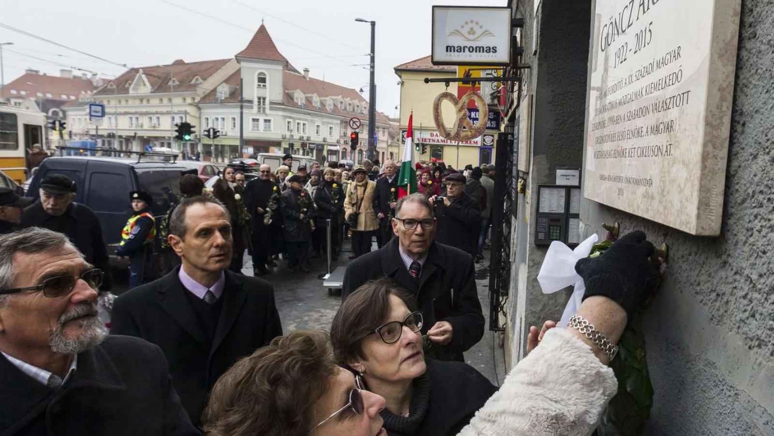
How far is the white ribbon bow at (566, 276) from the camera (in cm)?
173.8
